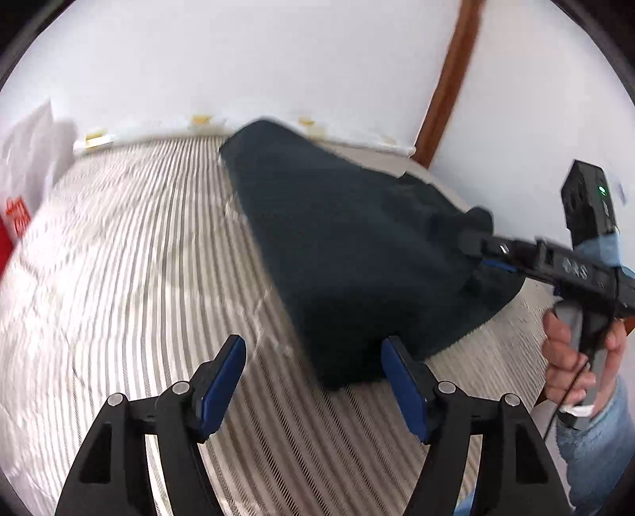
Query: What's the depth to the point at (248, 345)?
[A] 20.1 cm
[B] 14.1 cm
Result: [B] 14.1 cm
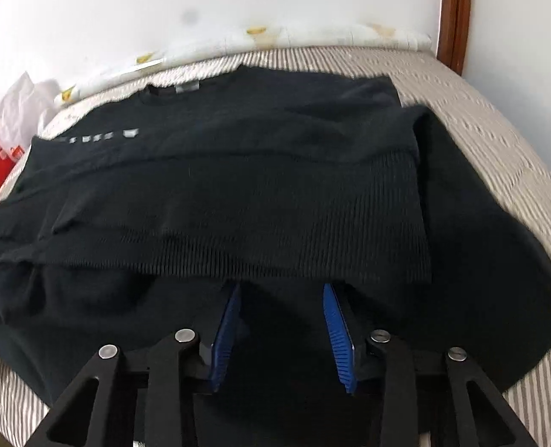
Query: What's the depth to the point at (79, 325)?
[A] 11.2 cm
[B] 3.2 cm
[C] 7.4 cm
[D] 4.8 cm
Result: [A] 11.2 cm
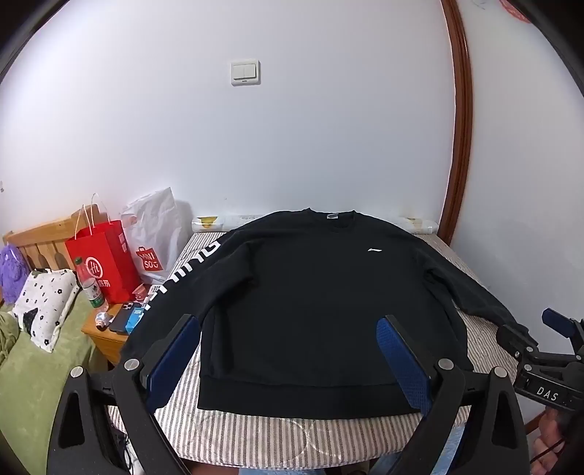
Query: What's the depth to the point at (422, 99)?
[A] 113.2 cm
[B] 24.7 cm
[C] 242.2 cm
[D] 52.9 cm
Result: [D] 52.9 cm
